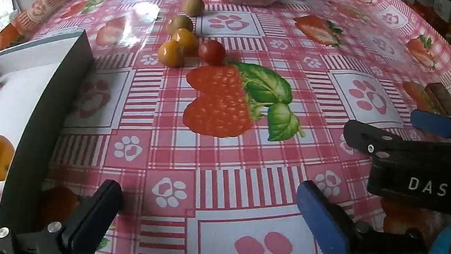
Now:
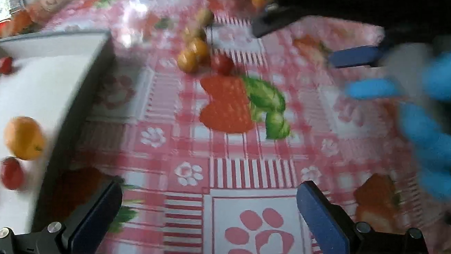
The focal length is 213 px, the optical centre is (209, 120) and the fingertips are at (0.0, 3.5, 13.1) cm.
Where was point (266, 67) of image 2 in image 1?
[266, 52]
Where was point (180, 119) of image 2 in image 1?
[160, 124]
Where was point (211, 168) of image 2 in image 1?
[198, 183]
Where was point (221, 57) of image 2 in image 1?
[209, 44]
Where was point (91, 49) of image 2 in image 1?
[64, 54]
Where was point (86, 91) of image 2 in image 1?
[55, 101]
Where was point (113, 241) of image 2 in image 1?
out of view
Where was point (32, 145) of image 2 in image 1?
[2, 164]
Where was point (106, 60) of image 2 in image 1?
[81, 64]
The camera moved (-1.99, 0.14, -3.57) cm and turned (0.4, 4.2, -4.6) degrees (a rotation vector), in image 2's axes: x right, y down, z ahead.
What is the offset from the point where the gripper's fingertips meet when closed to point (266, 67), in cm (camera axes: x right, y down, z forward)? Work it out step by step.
Match in image 1: (266, 52)
Lens distortion: small
With the camera's turn undone = (266, 52) rotated by (-0.4, -4.2, 4.6) degrees = (255, 59)
Shift in x = 255 - 266 = -11 px
Pixels from centre = 255 - 209 = 46 px
Depth = (focal length * move right - pixels from centre * move ahead) / shift = (213 * (-1.99) - 46 * (-3.57)) / (-11) = (-423.87 - (-164.22)) / (-11) = -259.65 / (-11) = 23.6 cm
Right of the camera: about 6.6 cm
Down from the camera: about -6.2 cm
Offset = (right, down, depth) - fingertips = (6.6, -6.2, 23.6) - (0.0, 3.5, 13.1) = (6.6, -9.7, 10.5) cm
Is that point where the fingertips would close? no
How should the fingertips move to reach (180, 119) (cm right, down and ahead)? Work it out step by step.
Match in image 1: (160, 124)
Lens distortion: small
With the camera's turn undone = (160, 124) rotated by (-0.4, -4.2, 4.6) degrees = (143, 121)
Shift in x = 143 - 180 = -37 px
Pixels from centre = 143 - 209 = -66 px
Depth = (focal length * move right - pixels from centre * move ahead) / shift = (213 * (-1.99) - (-66) * (-3.57)) / (-37) = (-423.87 - 235.62) / (-37) = -659.49 / (-37) = 17.8 cm
Right of the camera = (x - centre x) * depth / focal length = (180 - 209) * 17.8 / 213 = -2.4 cm
Down from the camera = (y - centre y) * depth / focal length = (119 - 120) * 17.8 / 213 = -0.1 cm
Offset = (right, down, depth) - fingertips = (-2.4, -0.1, 17.8) - (0.0, 3.5, 13.1) = (-2.4, -3.6, 4.7) cm
Is that point where the fingertips would close? no
